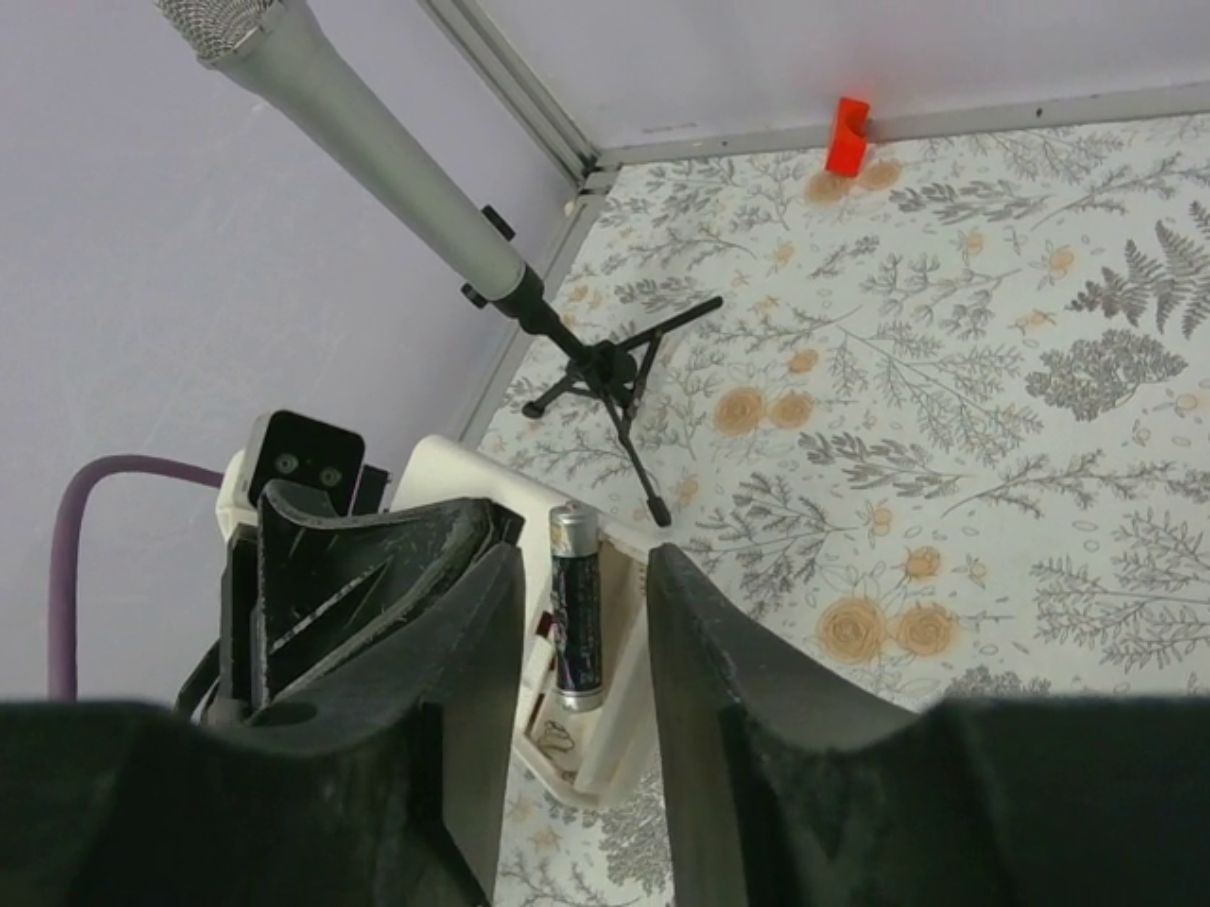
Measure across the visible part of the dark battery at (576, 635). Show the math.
True size ≈ 4.1 cm
Endpoints: (574, 501), (578, 711)
Apparent size = √((578 − 574)² + (711 − 501)²) = 210 px
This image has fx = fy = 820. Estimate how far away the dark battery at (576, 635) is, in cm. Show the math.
Distance = focal length × true size ÷ apparent size = 820 × 4.1 ÷ 210 = 16.0 cm
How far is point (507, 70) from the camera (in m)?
0.78
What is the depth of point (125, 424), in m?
0.61
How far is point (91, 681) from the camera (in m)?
0.63
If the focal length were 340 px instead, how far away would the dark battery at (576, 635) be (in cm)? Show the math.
Distance = focal length × true size ÷ apparent size = 340 × 4.1 ÷ 210 = 6.6 cm
